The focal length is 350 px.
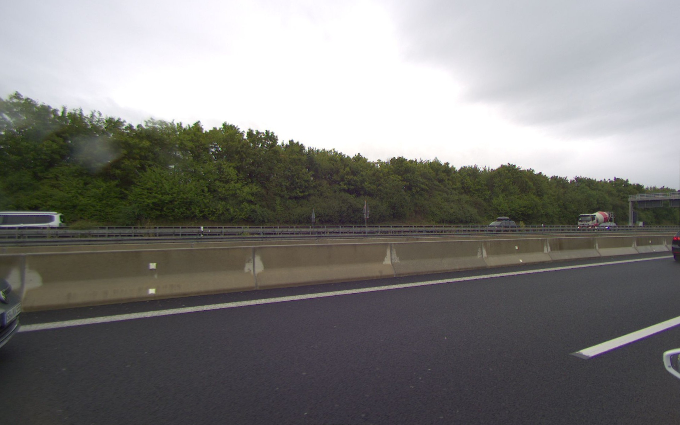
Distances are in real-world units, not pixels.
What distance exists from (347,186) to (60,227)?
3720 cm

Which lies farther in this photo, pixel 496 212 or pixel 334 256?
pixel 496 212

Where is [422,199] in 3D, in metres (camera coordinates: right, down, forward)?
(13.85, -2.57, 60.61)

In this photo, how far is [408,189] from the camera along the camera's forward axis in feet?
203

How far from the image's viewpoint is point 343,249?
8114 millimetres

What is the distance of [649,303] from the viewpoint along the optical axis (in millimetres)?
6107

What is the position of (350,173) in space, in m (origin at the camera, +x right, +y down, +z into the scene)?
(1.14, -6.08, 53.56)

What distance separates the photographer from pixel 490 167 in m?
77.7

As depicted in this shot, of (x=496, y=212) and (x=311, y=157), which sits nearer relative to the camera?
(x=311, y=157)

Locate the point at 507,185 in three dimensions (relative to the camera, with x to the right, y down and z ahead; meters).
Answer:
(34.38, -5.88, 72.67)

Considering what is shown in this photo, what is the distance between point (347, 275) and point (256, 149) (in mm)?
43210

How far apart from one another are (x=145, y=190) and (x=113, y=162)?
438 centimetres

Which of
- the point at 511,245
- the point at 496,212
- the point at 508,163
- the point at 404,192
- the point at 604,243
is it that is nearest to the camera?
the point at 511,245

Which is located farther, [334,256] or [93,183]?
[93,183]

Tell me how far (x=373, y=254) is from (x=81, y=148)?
4356 centimetres

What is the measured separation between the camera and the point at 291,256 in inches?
294

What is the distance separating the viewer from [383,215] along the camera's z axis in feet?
179

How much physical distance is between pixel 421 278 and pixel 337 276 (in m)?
1.95

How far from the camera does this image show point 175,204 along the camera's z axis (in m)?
39.1

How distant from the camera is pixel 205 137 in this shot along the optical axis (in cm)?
4586

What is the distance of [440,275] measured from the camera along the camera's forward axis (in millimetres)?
8728

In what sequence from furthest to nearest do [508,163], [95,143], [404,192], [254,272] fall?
1. [508,163]
2. [404,192]
3. [95,143]
4. [254,272]

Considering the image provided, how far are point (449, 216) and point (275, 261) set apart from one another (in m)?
57.9
